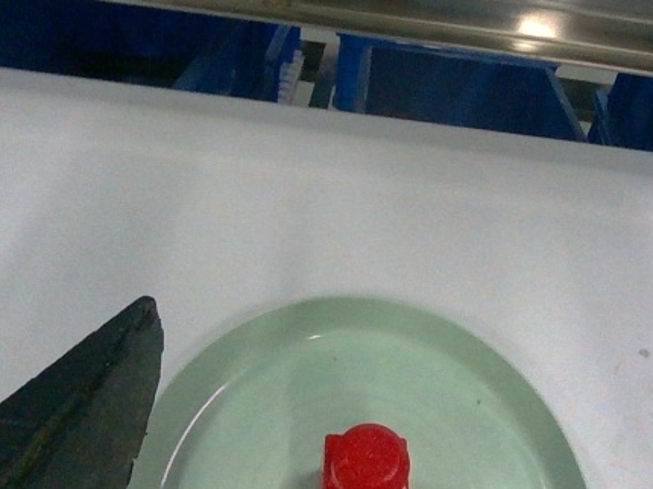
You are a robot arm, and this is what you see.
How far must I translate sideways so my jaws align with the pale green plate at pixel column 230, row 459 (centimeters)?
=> Left by 6.5 centimeters
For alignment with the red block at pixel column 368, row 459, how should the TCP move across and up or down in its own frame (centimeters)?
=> Left by 0.7 centimeters and down by 11.6 centimeters
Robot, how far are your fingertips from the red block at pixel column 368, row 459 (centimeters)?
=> 12.9 centimeters
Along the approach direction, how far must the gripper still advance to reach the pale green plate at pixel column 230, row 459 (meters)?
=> 0.083 meters
